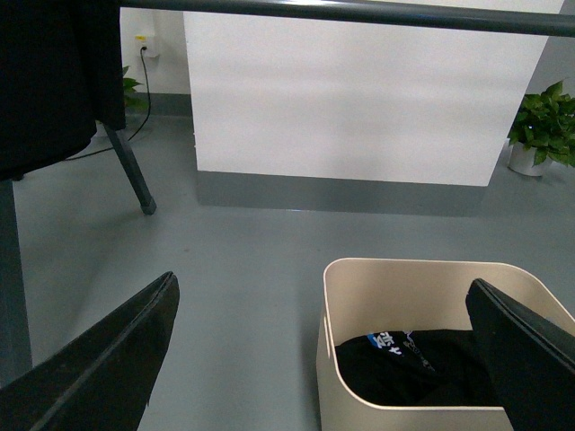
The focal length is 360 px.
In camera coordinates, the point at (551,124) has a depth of 1380 millimeters.
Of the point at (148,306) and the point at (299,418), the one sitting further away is the point at (299,418).
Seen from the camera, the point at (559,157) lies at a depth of 1365 millimeters.
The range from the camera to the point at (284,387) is 656 millimeters.
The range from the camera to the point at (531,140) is 1415 millimeters.
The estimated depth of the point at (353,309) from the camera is 674 millimeters.
